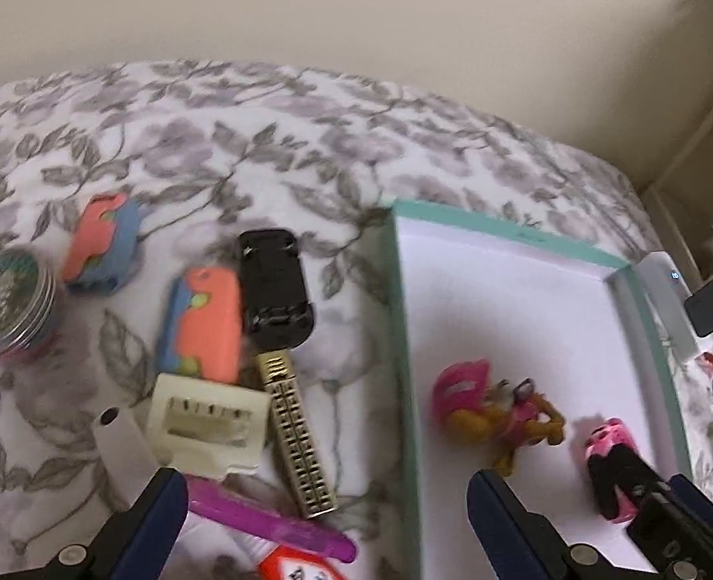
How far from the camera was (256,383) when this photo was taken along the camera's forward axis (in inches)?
7.59

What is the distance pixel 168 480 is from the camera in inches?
3.44

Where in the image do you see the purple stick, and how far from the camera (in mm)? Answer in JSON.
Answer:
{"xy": [272, 521], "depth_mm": 131}

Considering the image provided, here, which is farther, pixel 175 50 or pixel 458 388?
pixel 175 50

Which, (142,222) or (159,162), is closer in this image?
(142,222)

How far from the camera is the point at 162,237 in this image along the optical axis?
0.235 metres

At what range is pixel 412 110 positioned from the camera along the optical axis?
1.298 feet

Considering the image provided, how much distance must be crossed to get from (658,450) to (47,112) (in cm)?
64.9

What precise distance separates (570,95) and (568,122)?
43 millimetres

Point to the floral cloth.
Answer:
(2,179)

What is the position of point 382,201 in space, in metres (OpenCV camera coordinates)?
(0.020, -0.067, 0.295)

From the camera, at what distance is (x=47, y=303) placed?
0.552 ft

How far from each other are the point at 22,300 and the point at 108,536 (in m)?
0.164

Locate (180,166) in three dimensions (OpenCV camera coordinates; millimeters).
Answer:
(-129, -99, 274)

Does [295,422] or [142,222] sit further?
[142,222]

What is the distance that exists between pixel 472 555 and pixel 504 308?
16.0cm

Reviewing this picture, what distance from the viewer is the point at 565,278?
0.300 m

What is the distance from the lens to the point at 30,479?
0.135m

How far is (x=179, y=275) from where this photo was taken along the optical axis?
22.2 centimetres
